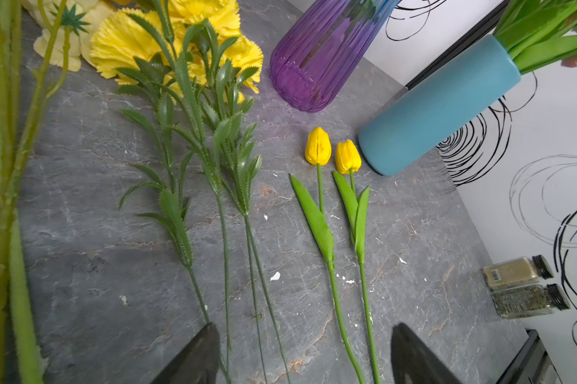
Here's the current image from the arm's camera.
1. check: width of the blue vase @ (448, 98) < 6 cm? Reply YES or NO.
NO
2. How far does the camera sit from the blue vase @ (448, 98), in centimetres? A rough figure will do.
34 cm
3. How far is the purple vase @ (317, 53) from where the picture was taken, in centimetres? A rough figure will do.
31 cm
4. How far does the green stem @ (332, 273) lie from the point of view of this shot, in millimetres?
260 mm
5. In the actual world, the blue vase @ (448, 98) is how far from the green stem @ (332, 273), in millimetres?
267 mm
